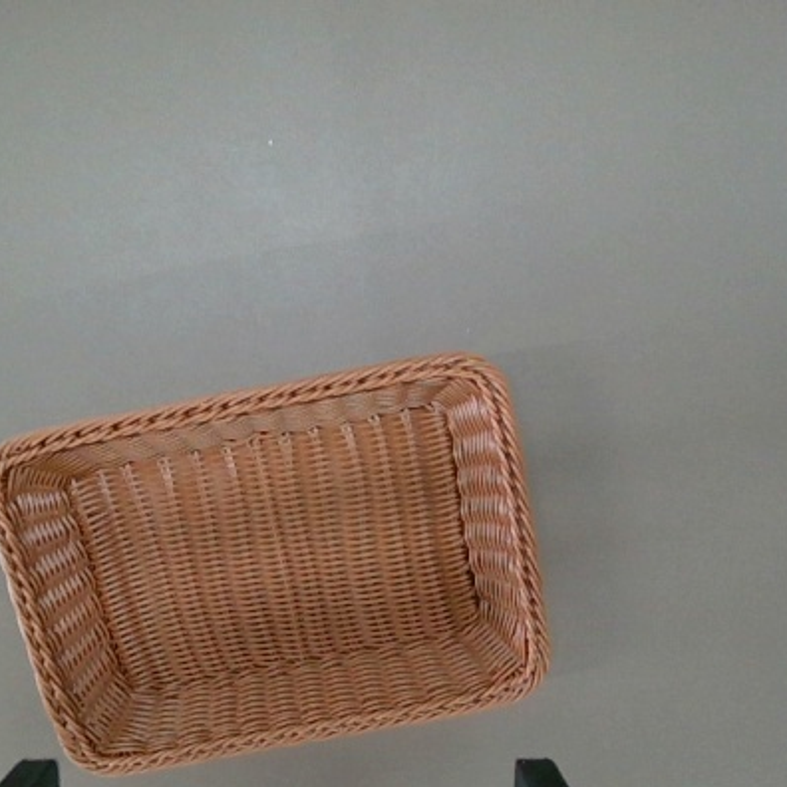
Prompt: How wide is the brown basket at (281,565), so I know how far to open the claw? Use meters. Just the number.
Response: 0.240

Prompt: From the image, estimate how long the brown basket at (281,565) really is. Use meters. Just the number.
Response: 0.343

Prompt: How far away does the brown basket at (281,565) sit from the point where this was shot? Use meters. Just the number.
Response: 0.564

